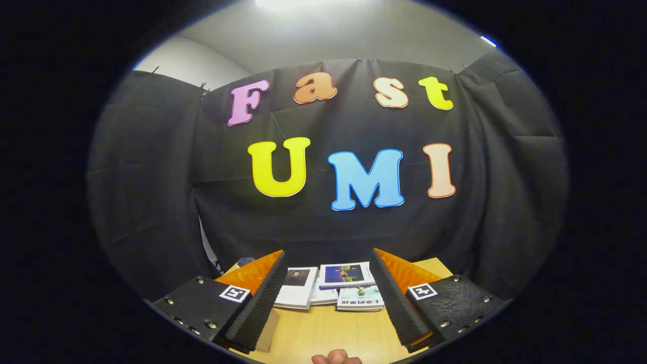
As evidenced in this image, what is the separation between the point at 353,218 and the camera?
803 millimetres

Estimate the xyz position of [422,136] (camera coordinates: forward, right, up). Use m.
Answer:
(0.740, 0.494, 0.317)

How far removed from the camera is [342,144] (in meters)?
0.795

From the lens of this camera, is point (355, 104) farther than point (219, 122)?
No

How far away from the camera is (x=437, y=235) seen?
75.2cm

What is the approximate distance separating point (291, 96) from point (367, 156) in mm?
599

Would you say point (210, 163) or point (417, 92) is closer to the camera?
point (417, 92)

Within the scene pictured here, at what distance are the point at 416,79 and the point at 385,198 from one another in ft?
2.917

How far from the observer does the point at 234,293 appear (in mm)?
63

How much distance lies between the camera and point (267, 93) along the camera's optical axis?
83.5cm

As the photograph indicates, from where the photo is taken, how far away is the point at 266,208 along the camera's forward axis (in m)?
0.856

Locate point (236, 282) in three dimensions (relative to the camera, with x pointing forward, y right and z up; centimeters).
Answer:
(8.1, -6.2, -7.3)

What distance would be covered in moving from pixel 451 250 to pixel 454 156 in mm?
640

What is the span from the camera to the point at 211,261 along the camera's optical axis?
3.570 ft

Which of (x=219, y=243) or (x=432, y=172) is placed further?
(x=219, y=243)

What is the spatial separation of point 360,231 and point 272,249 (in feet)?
1.673

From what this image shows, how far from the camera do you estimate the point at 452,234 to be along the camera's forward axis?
74.3cm
